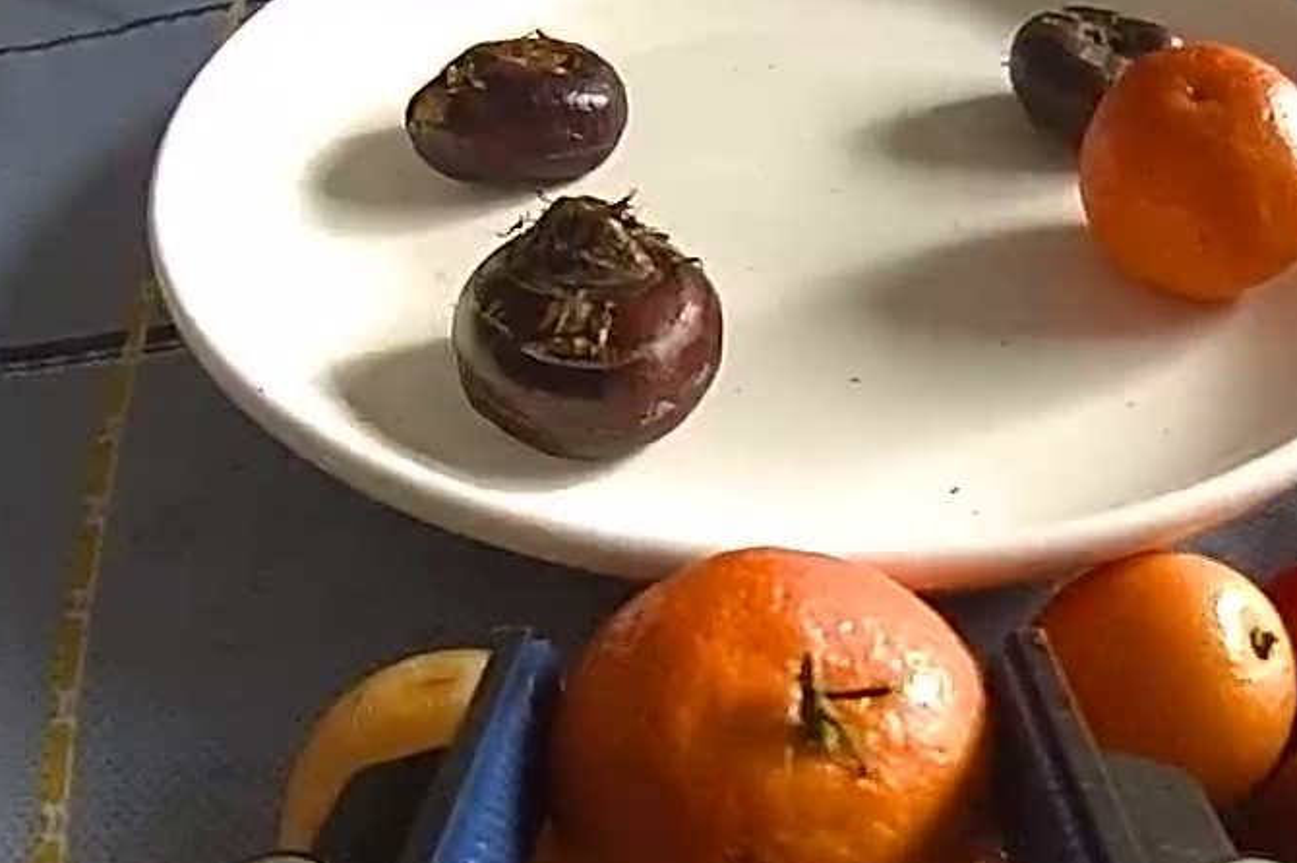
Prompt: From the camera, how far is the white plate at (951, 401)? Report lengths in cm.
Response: 19.3cm

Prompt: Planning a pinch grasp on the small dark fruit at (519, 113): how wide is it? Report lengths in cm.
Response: 4.5cm

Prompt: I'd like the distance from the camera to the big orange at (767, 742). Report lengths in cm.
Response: 9.8cm

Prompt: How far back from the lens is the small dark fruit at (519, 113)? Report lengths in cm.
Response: 23.1cm

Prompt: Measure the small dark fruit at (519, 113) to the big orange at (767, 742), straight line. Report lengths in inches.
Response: 6.5in

